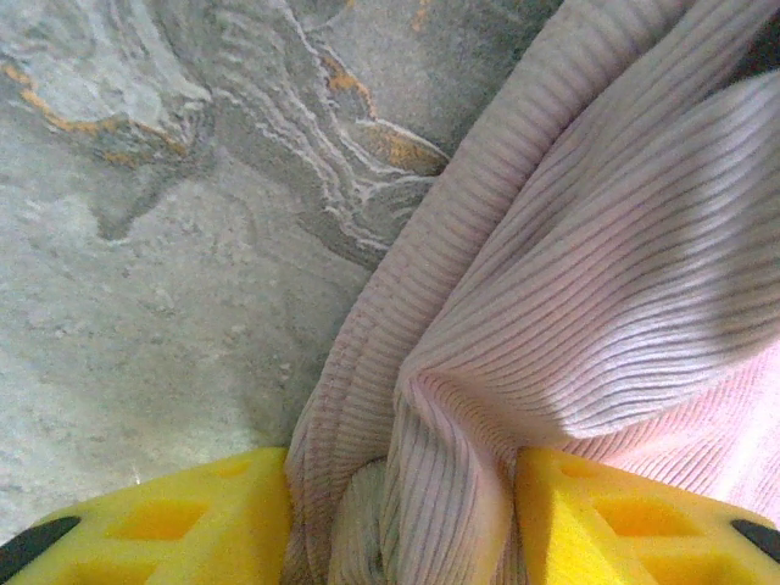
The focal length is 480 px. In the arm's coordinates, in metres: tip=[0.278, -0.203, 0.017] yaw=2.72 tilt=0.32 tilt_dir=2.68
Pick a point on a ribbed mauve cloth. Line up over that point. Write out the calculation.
Ribbed mauve cloth: pixel (575, 297)
Where the gripper would land: (402, 473)
Offset right in the image ≈ 0.021 m
Offset up in the image ≈ 0.042 m
Image right, in the arm's axes = (cos(yaw), sin(yaw)) = (cos(2.72), sin(2.72)) = (-0.912, 0.409)
Image up, in the arm's axes = (-sin(yaw), cos(yaw)) = (-0.409, -0.912)
Move = offset right × image right + offset up × image up = 0.021 × (-0.912, 0.409) + 0.042 × (-0.409, -0.912) = (-0.036, -0.030) m
Target = tip + move = (0.278, -0.203) + (-0.036, -0.030) = (0.242, -0.233) m
Length of the move = √((-0.036)² + (-0.030)²) = 0.047 m
Lined up already (within 0.02 m)? 0.047 ≥ 0.02, so no
